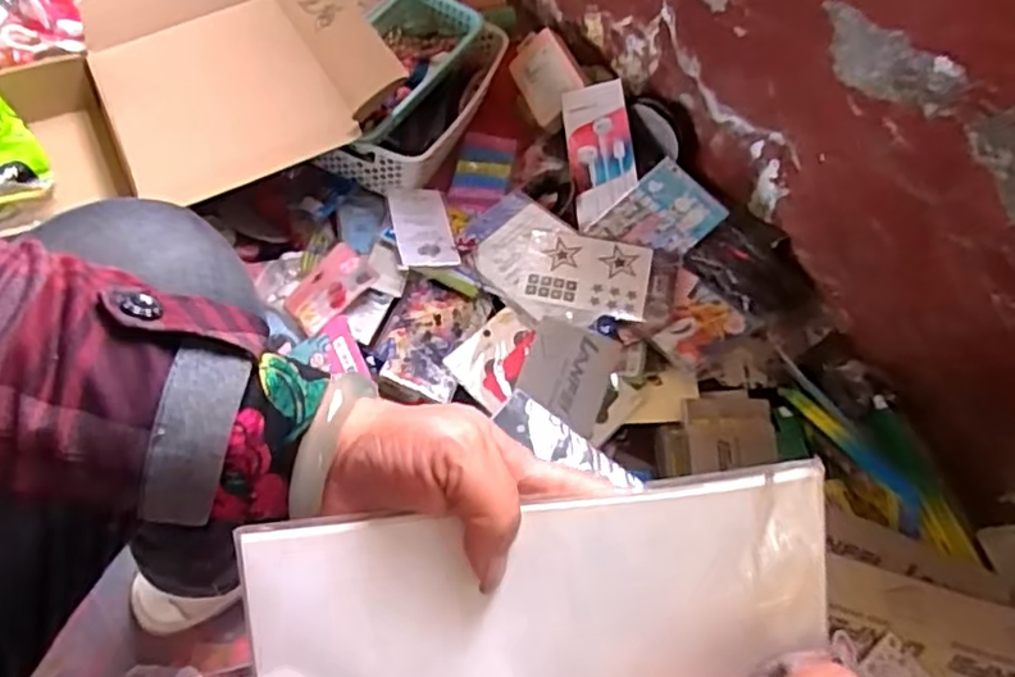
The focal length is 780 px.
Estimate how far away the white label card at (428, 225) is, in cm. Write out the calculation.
Endpoints: (412, 189), (432, 269)
Actual span ≈ 9.9 cm
Apparent span = √((432 − 412)² + (269 − 189)²) = 82 px
Depth = focal length × actual span / apparent span = 780 × 9.9 / 82 = 94.2 cm
